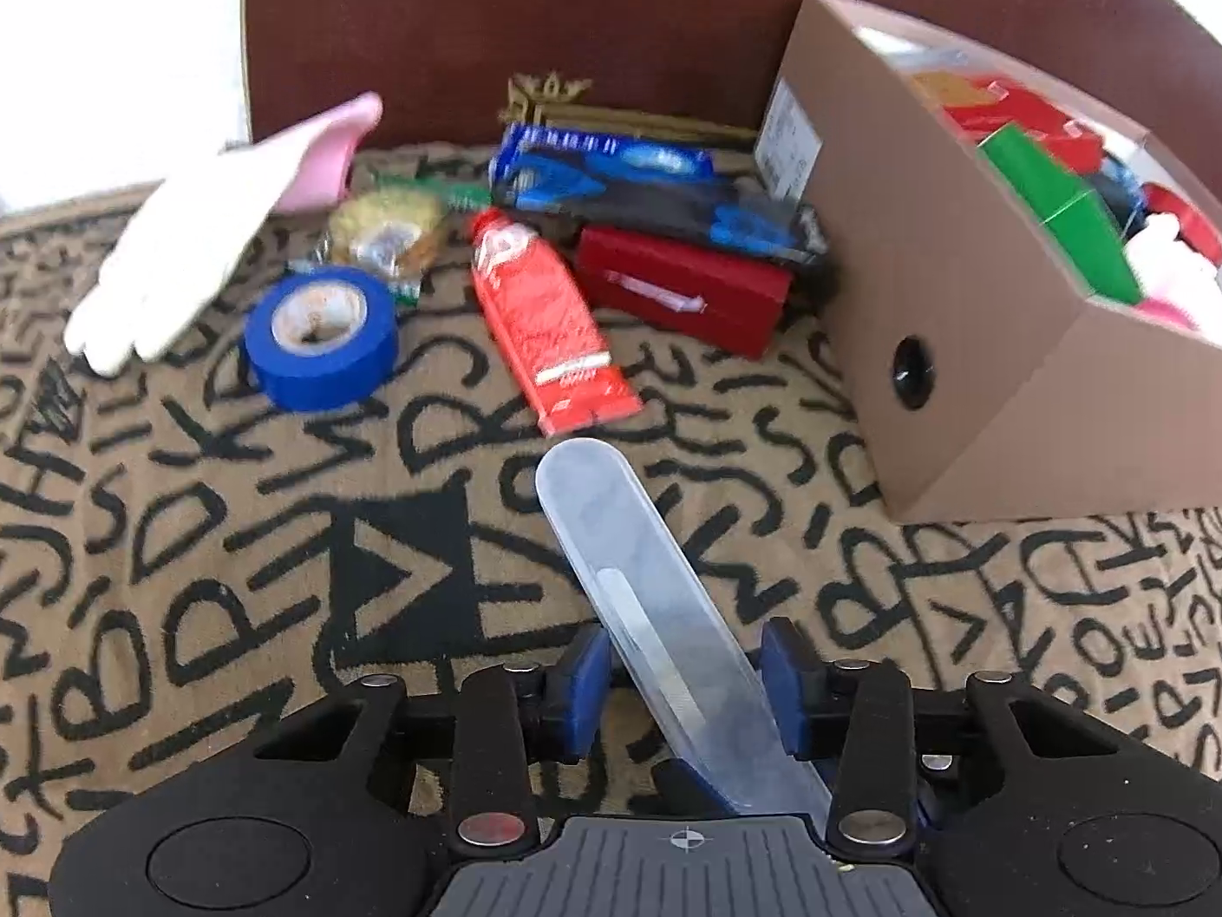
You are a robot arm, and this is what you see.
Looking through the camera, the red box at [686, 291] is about 24.2 centimeters away.
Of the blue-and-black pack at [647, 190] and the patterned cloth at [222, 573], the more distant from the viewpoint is the blue-and-black pack.
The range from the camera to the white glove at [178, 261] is 18.3 centimeters.
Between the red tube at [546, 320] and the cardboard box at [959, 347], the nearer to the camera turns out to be the cardboard box.
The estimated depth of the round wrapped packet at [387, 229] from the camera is 22.8 centimeters.
